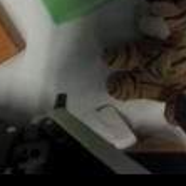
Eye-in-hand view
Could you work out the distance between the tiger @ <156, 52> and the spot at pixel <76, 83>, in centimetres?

10.1 cm or so.

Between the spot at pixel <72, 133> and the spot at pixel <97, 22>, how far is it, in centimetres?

Best guess: 17.3 cm.

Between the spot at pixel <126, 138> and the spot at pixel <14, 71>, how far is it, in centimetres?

The distance is about 15.8 cm.

